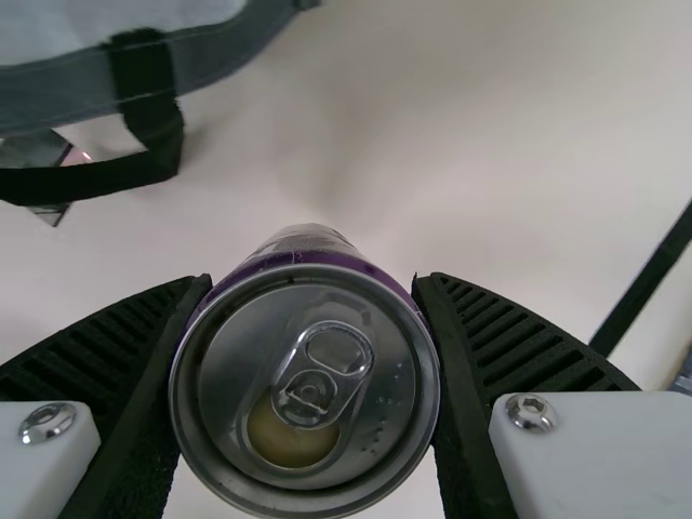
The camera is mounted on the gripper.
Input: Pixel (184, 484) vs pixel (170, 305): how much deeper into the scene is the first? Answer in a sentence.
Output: Pixel (184, 484) is farther from the camera than pixel (170, 305) by 21.7 cm.
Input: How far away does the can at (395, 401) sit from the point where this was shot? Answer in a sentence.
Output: Along the camera's viewing axis, the can at (395, 401) is 8.8 cm out.
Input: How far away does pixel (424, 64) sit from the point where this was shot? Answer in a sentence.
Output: The image puts pixel (424, 64) at a depth of 31.4 cm.
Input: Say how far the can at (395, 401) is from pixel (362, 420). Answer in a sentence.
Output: distance from the can at (395, 401) to pixel (362, 420) is roughly 0.8 cm
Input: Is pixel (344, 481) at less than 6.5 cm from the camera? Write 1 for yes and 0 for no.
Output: 0
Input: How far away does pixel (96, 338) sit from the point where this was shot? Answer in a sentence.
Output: The z-distance from the camera to pixel (96, 338) is 8.5 cm.
